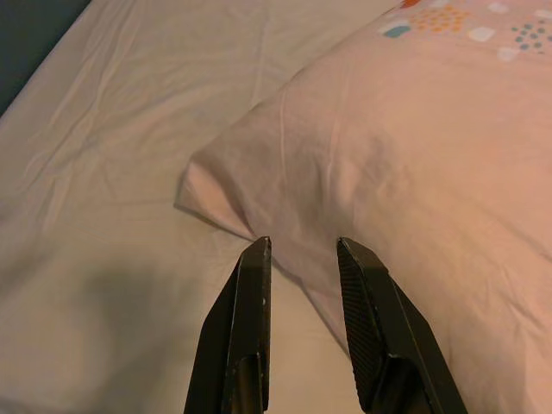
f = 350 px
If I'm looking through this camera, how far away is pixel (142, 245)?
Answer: approx. 432 millimetres
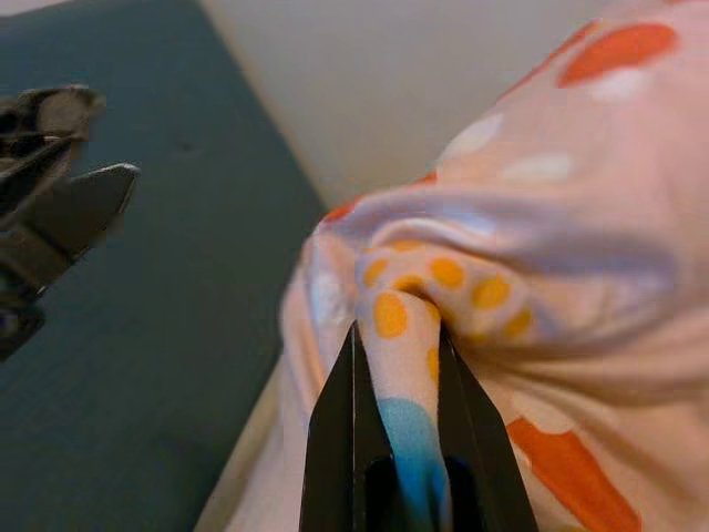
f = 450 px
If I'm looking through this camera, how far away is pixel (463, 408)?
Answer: approx. 71 millimetres
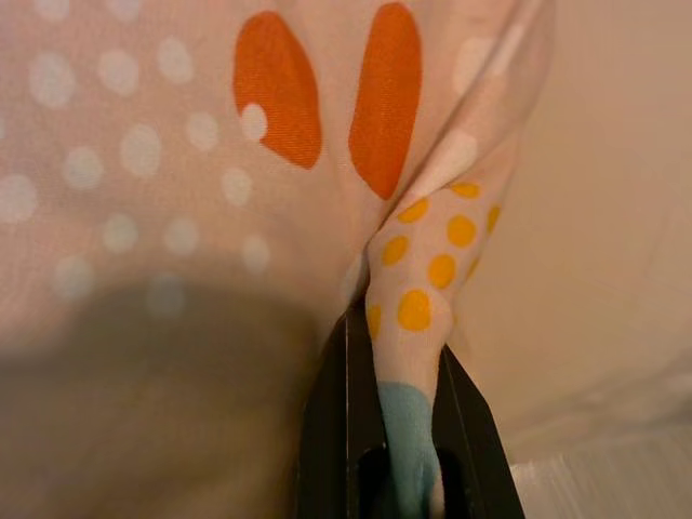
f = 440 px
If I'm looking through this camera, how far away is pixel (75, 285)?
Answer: approx. 69 millimetres
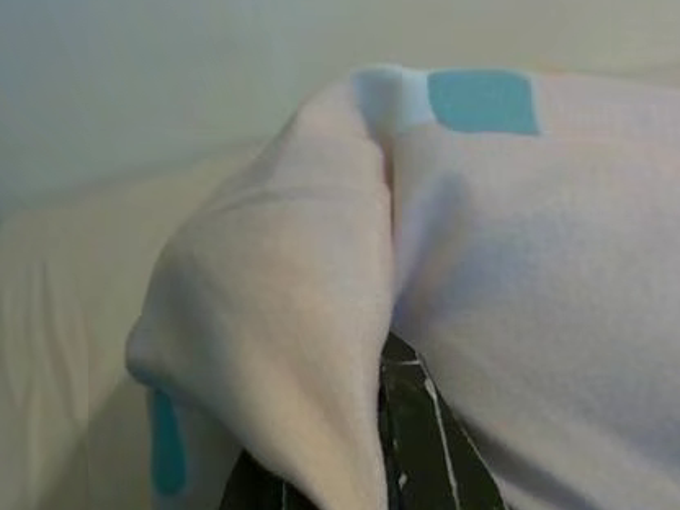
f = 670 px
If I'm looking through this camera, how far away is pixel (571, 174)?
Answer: approx. 114 millimetres
